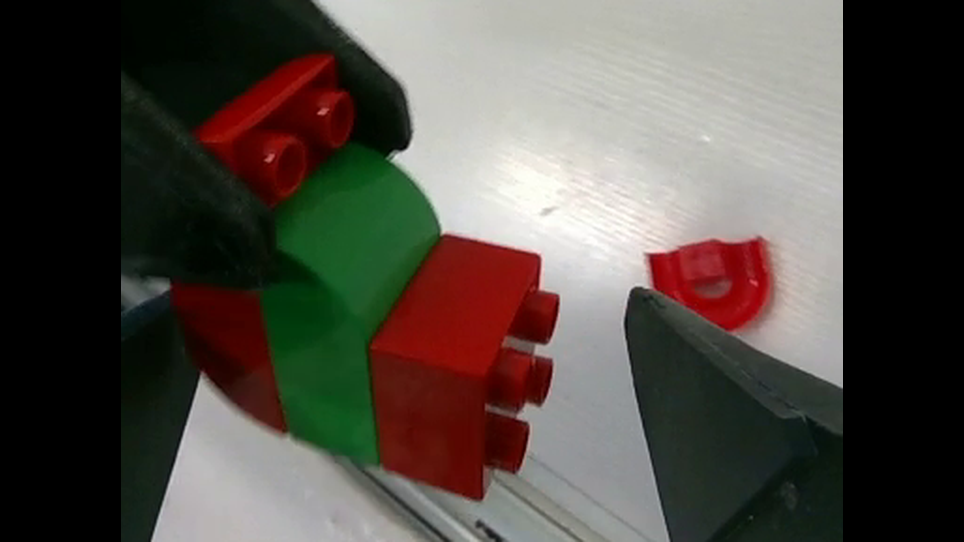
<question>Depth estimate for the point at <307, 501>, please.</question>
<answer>That's 0.410 metres.</answer>
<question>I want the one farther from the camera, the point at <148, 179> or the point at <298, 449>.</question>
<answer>That would be the point at <298, 449>.</answer>
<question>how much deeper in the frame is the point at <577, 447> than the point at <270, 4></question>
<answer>It's 0.228 metres farther away.</answer>
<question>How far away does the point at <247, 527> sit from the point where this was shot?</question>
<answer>Around 0.427 metres.</answer>
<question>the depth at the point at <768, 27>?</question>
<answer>Roughly 0.335 metres.</answer>
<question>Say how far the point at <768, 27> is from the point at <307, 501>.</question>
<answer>They're about 0.338 metres apart.</answer>
